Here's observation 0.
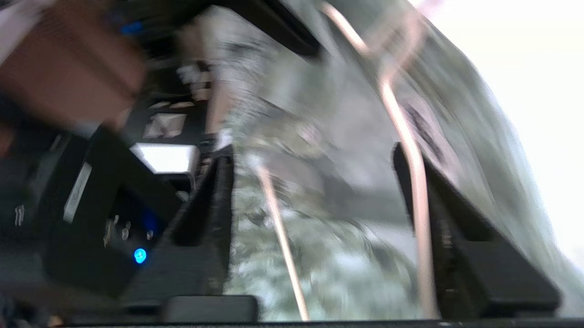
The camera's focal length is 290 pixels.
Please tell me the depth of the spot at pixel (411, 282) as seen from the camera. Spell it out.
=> Twenty-eight centimetres
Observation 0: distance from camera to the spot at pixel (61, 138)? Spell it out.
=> Twenty-three centimetres
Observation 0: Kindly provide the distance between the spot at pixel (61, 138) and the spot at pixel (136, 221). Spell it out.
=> Twenty-five centimetres
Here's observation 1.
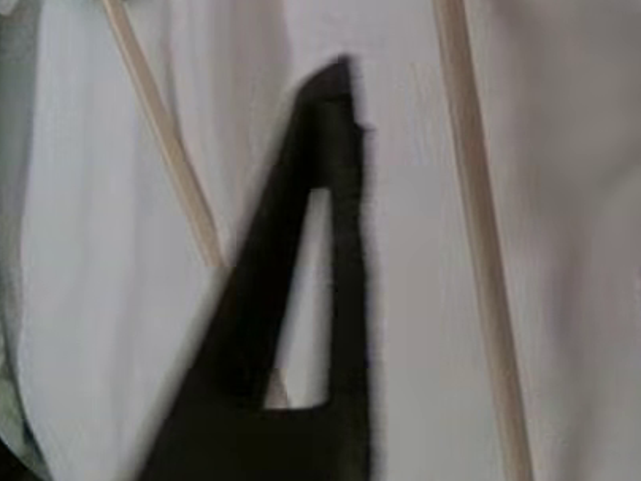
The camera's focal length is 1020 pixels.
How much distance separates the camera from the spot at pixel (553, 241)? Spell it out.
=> Thirteen centimetres
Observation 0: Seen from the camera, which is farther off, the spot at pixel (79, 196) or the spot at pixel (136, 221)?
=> The spot at pixel (136, 221)
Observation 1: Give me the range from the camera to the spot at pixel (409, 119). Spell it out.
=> Fifteen centimetres
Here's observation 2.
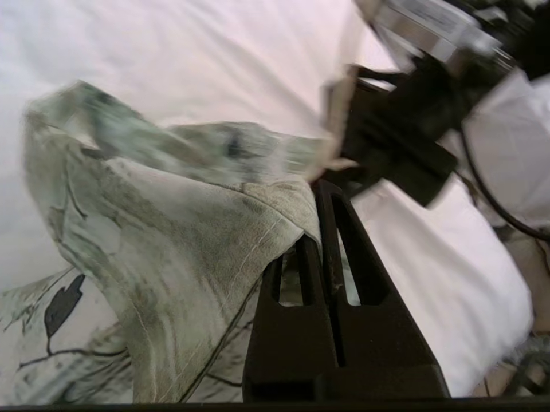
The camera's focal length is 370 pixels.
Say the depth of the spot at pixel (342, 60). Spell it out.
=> Fifty-three centimetres
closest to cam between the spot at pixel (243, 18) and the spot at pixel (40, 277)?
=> The spot at pixel (40, 277)
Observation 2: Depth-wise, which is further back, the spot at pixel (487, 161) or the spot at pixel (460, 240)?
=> The spot at pixel (487, 161)
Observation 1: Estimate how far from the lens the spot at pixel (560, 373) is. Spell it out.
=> Thirteen centimetres
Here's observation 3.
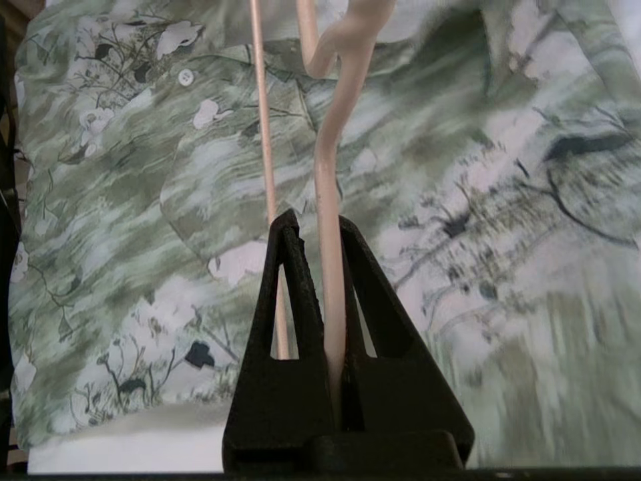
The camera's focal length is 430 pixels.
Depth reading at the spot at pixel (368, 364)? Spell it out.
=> Eight centimetres
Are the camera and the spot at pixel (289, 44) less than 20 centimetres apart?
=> No
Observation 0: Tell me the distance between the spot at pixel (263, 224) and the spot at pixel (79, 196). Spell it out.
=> Twenty centimetres
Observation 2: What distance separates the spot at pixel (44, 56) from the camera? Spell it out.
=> Thirty-six centimetres
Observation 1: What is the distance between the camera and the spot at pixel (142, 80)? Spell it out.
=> Twenty-one centimetres
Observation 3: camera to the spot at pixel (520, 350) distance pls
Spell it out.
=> Nineteen centimetres
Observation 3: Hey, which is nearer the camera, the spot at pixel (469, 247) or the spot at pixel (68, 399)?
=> The spot at pixel (469, 247)
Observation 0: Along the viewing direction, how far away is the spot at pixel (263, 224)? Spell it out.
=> Thirty-seven centimetres
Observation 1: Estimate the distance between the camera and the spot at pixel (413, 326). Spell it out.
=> Sixteen centimetres
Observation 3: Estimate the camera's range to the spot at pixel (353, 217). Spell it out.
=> Twenty-four centimetres
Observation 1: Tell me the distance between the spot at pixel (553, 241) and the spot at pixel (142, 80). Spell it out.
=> Eleven centimetres
